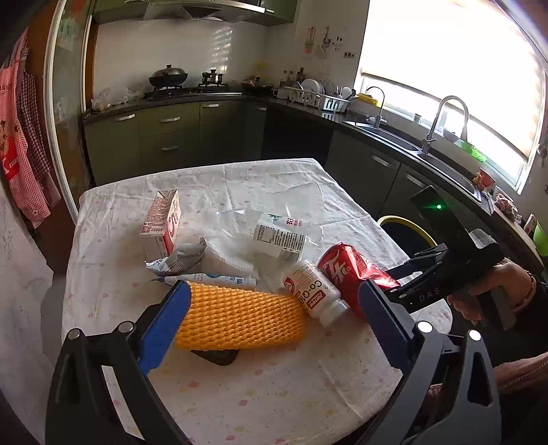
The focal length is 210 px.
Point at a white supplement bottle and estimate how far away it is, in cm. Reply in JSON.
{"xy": [305, 281], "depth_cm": 23.3}
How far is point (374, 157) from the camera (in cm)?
83.9
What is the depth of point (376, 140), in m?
0.806
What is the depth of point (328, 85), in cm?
137.0
